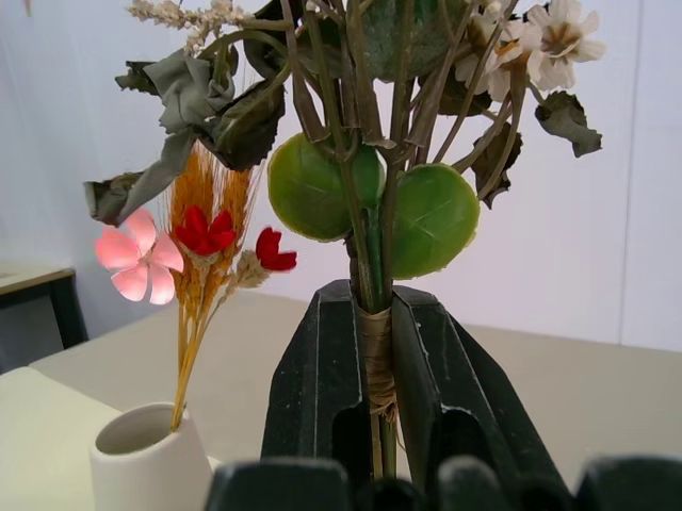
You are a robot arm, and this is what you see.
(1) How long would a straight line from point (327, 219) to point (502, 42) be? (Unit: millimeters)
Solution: 61mm
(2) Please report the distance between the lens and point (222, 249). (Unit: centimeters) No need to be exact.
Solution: 21cm
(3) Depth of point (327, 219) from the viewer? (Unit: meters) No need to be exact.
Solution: 0.09m
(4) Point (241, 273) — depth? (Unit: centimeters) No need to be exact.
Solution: 23cm
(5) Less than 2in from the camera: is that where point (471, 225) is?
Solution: No
